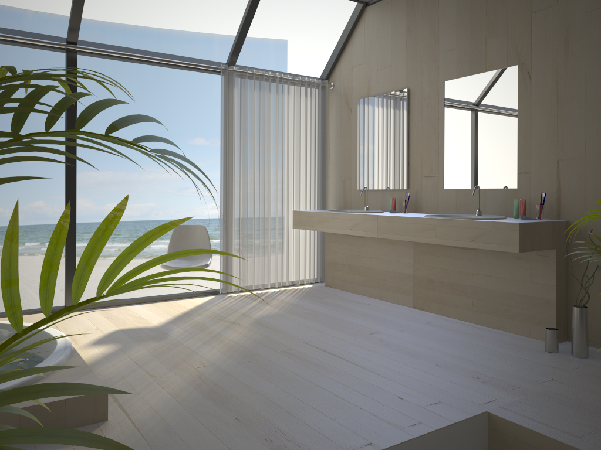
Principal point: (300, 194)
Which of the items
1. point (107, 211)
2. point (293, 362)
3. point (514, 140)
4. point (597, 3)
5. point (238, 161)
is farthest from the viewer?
point (107, 211)

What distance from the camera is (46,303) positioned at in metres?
0.57

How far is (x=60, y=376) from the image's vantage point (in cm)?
230

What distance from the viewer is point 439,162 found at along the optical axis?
4204 millimetres

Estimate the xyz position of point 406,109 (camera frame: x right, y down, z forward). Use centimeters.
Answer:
(91, -73, 448)

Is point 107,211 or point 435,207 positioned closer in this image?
point 435,207

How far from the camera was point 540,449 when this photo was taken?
2046mm

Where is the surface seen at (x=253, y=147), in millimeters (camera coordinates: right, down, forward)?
(-442, -435, 4856)

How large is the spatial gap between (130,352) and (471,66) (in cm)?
312

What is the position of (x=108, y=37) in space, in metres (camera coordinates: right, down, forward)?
(-5.16, -4.21, 13.98)

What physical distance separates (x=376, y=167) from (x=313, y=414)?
9.56 feet

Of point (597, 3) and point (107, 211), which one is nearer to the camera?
point (597, 3)

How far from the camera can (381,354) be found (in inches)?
119

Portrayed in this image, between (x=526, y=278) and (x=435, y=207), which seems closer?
(x=526, y=278)

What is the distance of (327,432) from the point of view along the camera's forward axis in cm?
205

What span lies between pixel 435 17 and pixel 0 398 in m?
4.33

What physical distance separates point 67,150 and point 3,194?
1029 centimetres

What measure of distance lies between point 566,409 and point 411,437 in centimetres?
78

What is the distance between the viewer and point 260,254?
16.2ft

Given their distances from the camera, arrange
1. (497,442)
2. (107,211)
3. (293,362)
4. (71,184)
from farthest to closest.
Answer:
(107,211) > (71,184) > (293,362) > (497,442)

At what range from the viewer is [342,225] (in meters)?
4.39

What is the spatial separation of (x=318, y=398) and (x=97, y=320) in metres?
2.11

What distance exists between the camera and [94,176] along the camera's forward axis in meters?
13.8
